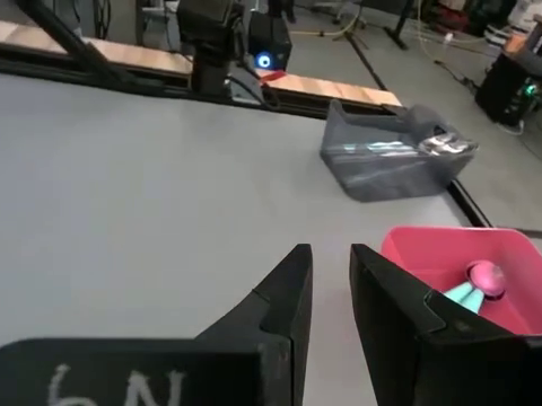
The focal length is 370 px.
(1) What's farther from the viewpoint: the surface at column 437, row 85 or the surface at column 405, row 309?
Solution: the surface at column 437, row 85
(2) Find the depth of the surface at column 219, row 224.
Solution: 402 mm
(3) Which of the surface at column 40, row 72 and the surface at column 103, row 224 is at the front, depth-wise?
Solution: the surface at column 103, row 224
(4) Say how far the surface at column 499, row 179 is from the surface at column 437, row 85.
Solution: 1487 mm
